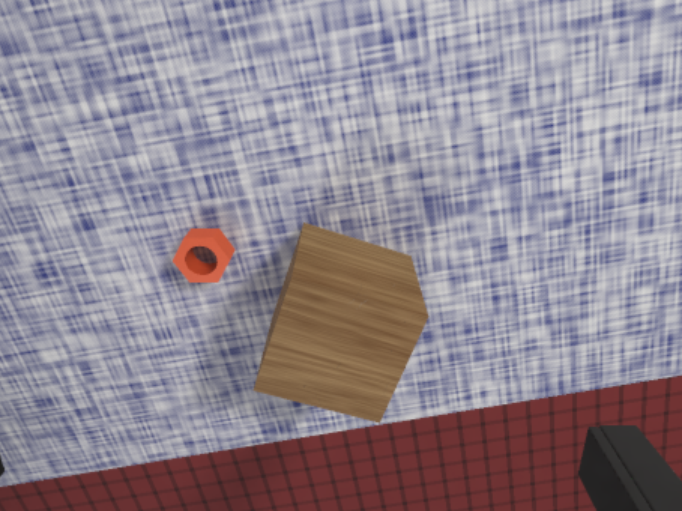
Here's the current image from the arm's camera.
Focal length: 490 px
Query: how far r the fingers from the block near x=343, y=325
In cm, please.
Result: 5.1
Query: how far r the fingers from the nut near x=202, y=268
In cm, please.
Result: 9.4
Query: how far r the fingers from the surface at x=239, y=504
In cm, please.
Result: 15.7
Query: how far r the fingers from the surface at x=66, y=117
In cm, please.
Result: 12.4
